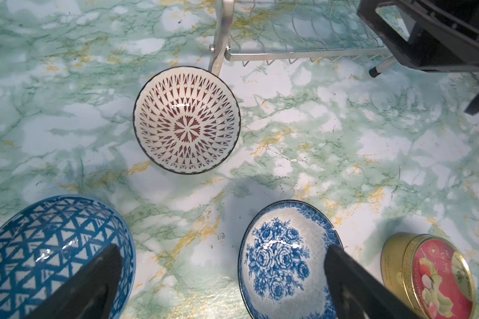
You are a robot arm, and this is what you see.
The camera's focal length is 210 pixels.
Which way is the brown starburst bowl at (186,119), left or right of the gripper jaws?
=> Left
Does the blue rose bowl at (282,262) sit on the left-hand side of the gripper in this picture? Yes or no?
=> No
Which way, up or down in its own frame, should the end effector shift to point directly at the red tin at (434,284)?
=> Down
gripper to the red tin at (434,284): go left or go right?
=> Right
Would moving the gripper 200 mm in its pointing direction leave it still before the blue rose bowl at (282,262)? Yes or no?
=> No
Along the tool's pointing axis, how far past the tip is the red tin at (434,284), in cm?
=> 8.9 cm
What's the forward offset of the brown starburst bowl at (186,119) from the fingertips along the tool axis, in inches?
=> 7.5 in
